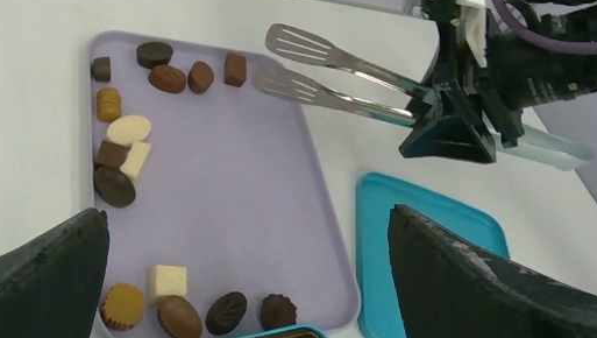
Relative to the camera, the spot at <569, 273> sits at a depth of 61.3 cm.
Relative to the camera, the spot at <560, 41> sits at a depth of 33.0 cm.
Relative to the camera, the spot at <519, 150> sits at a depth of 42.2 cm.
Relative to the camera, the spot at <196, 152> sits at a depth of 45.1 cm.
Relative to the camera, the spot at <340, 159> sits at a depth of 53.9 cm.
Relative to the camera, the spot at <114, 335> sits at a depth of 33.2 cm.
